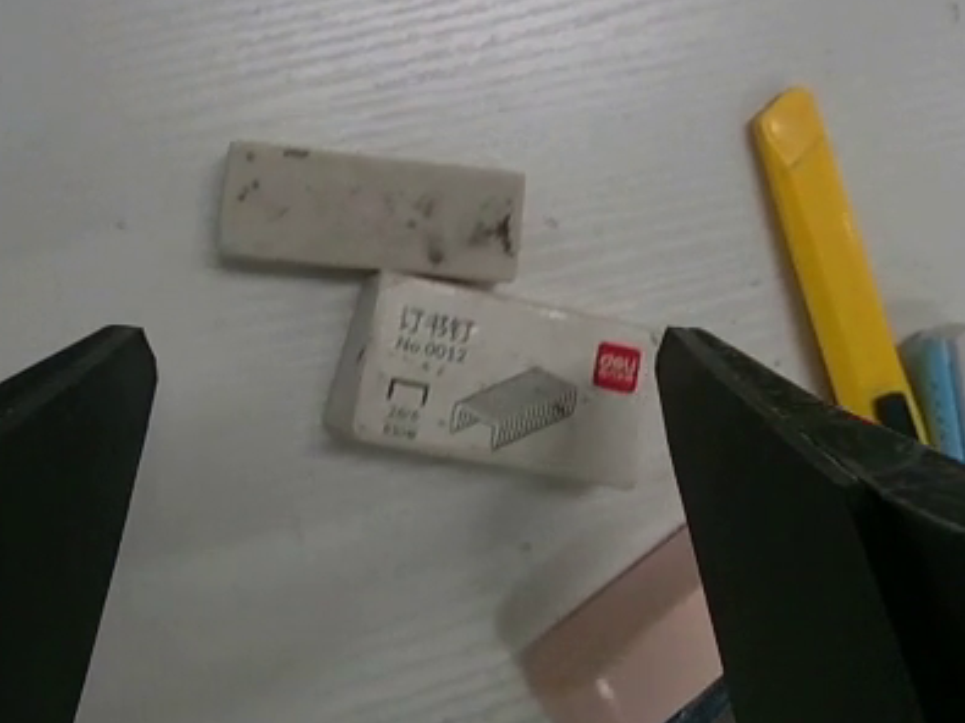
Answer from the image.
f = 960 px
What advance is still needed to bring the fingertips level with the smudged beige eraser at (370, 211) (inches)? 1.2 in more.
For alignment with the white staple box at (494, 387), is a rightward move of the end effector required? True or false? true
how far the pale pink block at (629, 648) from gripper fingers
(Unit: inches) The pale pink block at (629, 648) is 2.8 in away.
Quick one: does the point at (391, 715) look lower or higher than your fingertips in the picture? In the picture, the point at (391, 715) appears lower than the fingertips.
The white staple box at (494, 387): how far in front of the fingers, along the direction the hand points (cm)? Roughly 0.5 cm ahead of the tips.
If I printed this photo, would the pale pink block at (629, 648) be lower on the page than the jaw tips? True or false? True.
